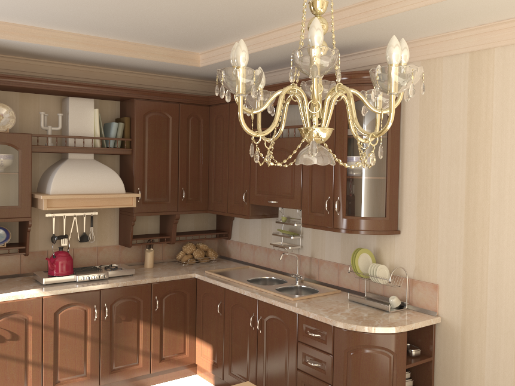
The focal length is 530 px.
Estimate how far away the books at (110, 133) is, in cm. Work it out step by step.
Edges: (111, 122), (106, 146)
Physical span ≈ 20.1 cm
Span in pixels = sqrt((111 - 106)^2 + (146 - 122)^2) = 25 px
Distance from the camera = focal length * physical span / span in pixels = 530 * 20.1 / 25 = 426.1 cm
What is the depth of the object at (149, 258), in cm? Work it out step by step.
Edges: (149, 248), (148, 268)
Physical span ≈ 16.9 cm
Span in pixels = sqrt((149 - 148)^2 + (268 - 248)^2) = 20 px
Distance from the camera = focal length * physical span / span in pixels = 530 * 16.9 / 20 = 447.9 cm
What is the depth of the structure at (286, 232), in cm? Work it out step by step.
Edges: (282, 207), (283, 251)
Physical span ≈ 34.6 cm
Span in pixels = sqrt((283 - 282)^2 + (251 - 207)^2) = 44 px
Distance from the camera = focal length * physical span / span in pixels = 530 * 34.6 / 44 = 416.8 cm
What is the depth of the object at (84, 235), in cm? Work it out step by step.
Edges: (84, 215), (84, 242)
Physical span ≈ 22.1 cm
Span in pixels = 242 - 215 = 27 px
Distance from the camera = focal length * physical span / span in pixels = 530 * 22.1 / 27 = 433.8 cm
